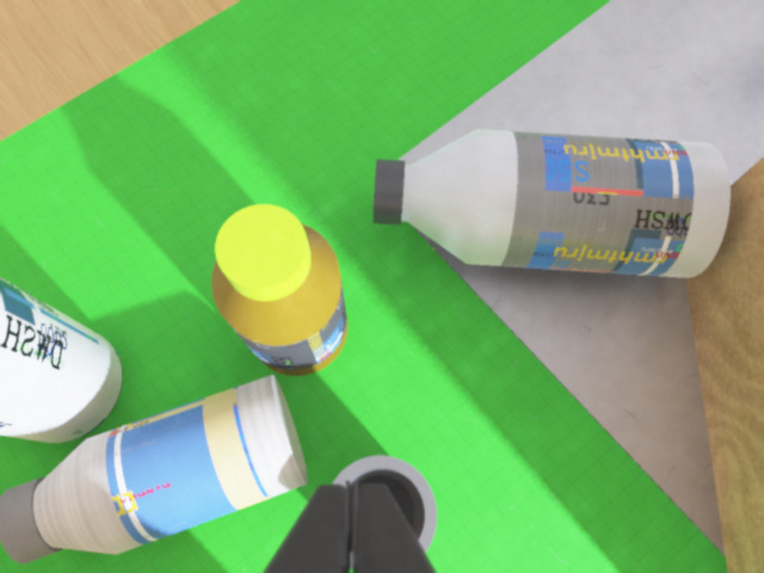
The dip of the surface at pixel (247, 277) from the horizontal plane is 0 degrees.
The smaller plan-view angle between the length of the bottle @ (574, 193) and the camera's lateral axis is 4 degrees.
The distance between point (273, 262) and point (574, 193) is 13 centimetres.
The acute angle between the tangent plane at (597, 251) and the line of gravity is 22 degrees.
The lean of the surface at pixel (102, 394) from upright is 0 degrees.
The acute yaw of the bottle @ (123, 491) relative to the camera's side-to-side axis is 20 degrees.
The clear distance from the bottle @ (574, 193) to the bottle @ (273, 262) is 3 centimetres.
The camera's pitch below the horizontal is 71 degrees.
